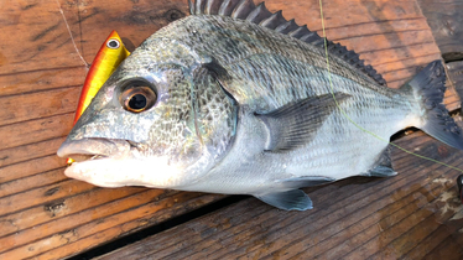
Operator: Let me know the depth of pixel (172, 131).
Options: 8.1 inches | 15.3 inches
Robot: 8.1 inches
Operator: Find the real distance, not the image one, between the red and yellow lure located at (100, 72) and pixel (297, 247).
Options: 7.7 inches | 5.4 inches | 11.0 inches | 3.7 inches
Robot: 5.4 inches
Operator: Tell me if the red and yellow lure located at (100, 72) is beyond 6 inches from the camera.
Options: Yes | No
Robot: Yes
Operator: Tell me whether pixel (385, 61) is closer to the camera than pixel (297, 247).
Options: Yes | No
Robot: No
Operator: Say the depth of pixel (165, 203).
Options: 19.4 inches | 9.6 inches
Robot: 9.6 inches
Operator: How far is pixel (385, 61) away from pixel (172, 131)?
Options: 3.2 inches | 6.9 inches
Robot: 6.9 inches
